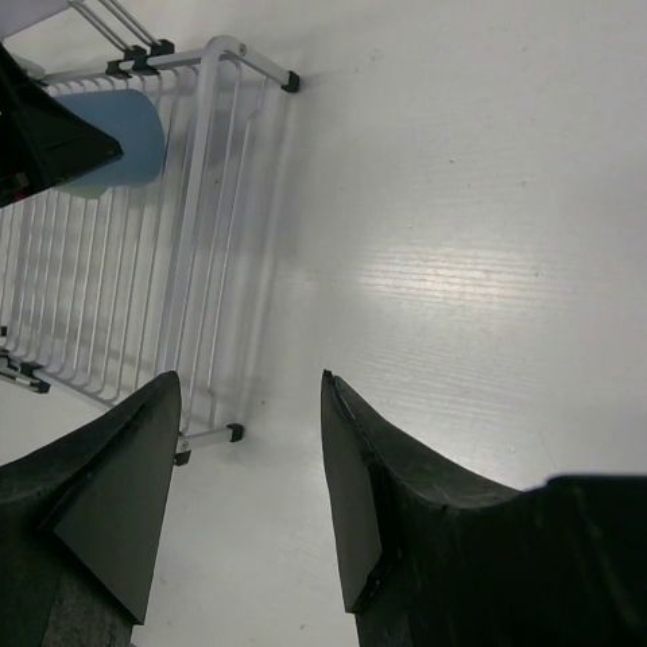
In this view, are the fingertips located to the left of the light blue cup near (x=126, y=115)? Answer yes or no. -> No
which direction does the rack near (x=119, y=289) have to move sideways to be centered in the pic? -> Right
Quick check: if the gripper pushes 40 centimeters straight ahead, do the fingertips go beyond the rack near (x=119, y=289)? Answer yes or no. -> Yes
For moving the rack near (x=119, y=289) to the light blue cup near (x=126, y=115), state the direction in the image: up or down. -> Up
